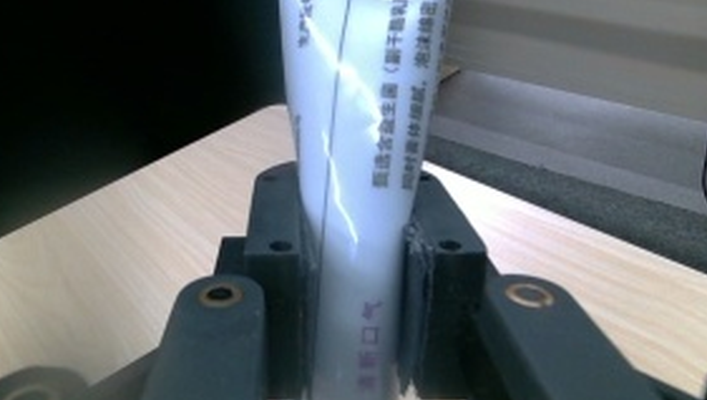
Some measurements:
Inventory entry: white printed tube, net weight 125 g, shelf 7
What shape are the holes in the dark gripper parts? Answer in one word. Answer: Round
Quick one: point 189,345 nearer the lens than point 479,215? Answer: Yep
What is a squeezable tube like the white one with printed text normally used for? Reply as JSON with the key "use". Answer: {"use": "holding and dispensing a paste or cream"}
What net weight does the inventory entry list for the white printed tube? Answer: 125 g
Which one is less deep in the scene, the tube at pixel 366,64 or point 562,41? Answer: tube at pixel 366,64
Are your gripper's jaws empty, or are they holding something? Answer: Holding something
